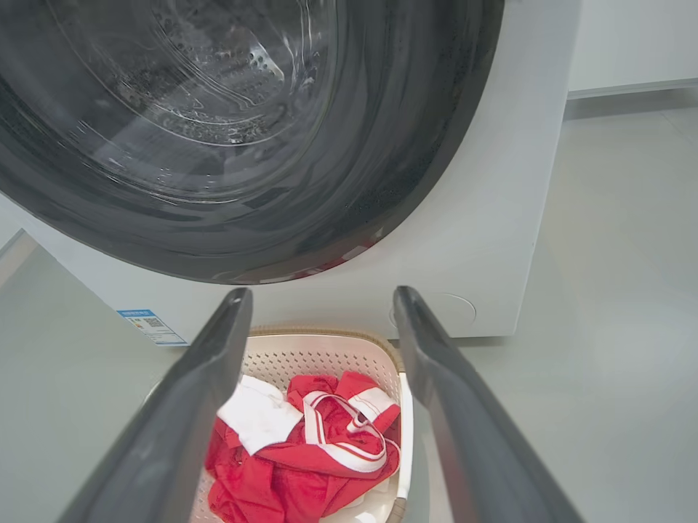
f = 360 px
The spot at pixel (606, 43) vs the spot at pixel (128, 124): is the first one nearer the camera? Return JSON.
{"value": false}
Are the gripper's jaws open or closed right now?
They are open.
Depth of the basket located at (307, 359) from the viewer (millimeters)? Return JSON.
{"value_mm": 472}
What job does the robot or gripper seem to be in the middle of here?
It seems to be doing laundry, moving clothes between a basket and a washing machine.
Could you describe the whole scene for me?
A white front-loading machine with a big dark round door stands on a pale grey floor. Below it is a cream basket holding red and white fabric, and two grey gripper fingers reach in from the bottom of the view.
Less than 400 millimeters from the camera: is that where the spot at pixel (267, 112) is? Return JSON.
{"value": true}
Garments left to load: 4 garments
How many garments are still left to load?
4 garments
